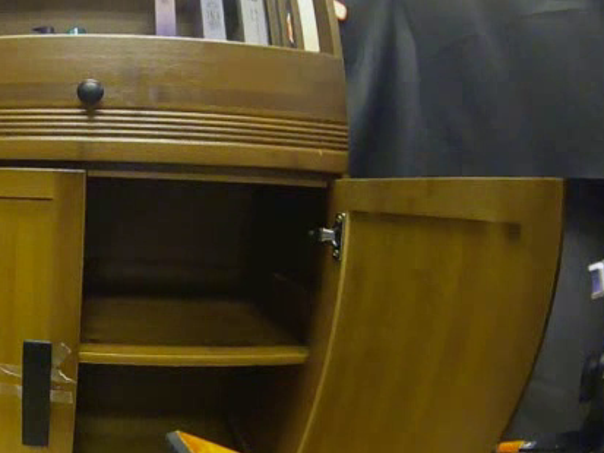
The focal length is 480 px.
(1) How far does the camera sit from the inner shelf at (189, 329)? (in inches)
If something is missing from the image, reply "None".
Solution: 21.5 inches.
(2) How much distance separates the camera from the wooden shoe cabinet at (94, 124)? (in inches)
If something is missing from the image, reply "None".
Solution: 15.5 inches.
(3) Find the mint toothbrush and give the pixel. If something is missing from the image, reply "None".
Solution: None
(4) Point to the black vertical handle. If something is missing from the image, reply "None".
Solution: (37, 392)
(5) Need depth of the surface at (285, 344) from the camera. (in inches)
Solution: 21.0 inches.
